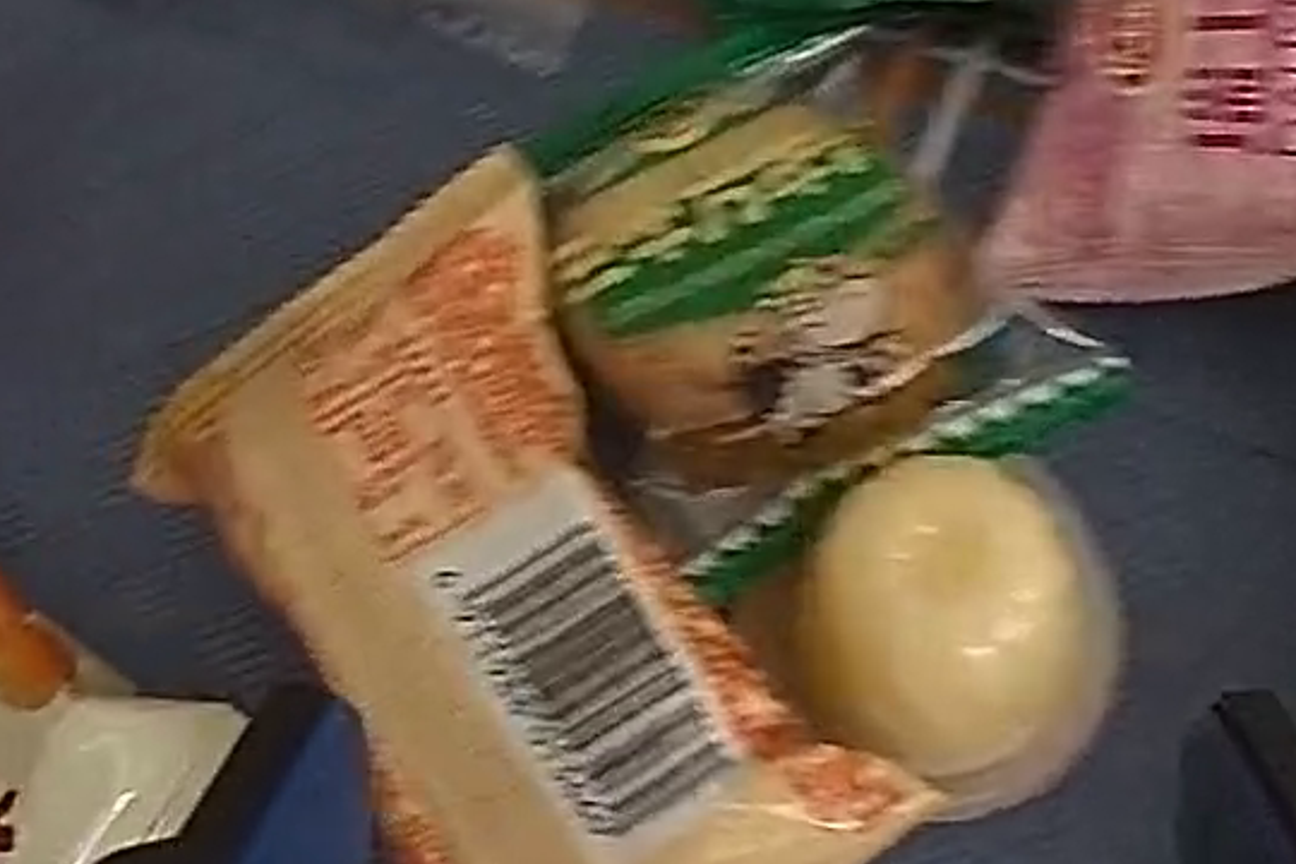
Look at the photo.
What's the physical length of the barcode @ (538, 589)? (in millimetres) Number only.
38
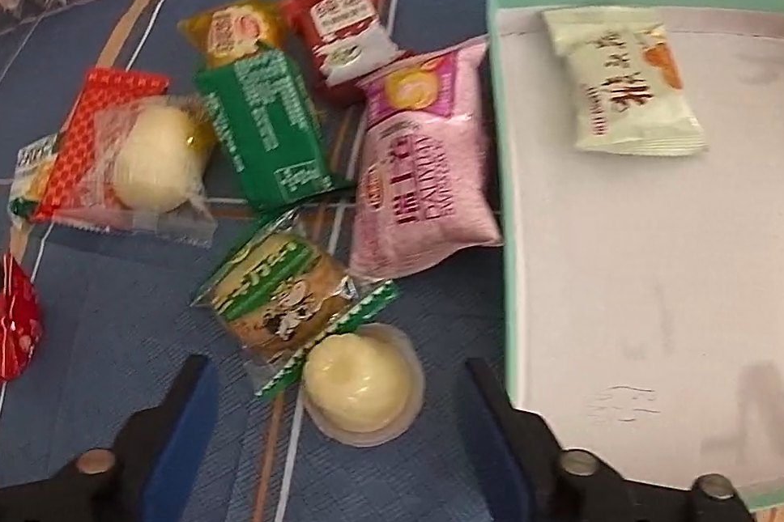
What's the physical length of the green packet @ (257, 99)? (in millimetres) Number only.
68
